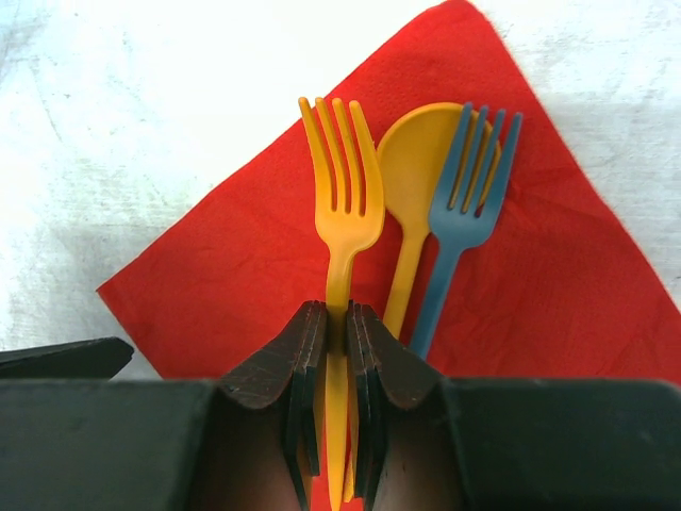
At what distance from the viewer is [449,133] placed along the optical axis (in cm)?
13.5

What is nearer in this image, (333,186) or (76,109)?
(333,186)

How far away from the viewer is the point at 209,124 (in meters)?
0.170

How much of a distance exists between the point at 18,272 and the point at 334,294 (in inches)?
7.36

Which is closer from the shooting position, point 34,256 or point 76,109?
point 76,109

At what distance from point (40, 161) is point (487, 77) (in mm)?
200

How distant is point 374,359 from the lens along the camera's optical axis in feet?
0.298

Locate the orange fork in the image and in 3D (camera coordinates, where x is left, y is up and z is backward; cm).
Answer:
[341,213], at (-0.1, 1.2, -12.9)

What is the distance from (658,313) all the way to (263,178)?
15.0 centimetres

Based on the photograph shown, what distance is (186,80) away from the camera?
16.8cm

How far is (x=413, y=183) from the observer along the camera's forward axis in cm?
14.3

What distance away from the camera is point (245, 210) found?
173 mm

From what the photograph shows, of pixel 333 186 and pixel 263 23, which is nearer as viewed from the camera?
pixel 333 186

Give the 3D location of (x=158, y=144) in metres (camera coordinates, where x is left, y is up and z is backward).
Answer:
(0.077, 0.047, -0.178)

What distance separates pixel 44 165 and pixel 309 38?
0.464ft

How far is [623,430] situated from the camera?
3.1 cm

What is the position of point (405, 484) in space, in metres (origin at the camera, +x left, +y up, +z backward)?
(-0.008, -0.028, -0.050)

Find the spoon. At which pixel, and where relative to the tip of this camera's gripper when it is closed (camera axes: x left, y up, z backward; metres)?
(424, 160), offset (-0.031, 0.050, 0.010)

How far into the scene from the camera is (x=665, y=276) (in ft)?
0.462
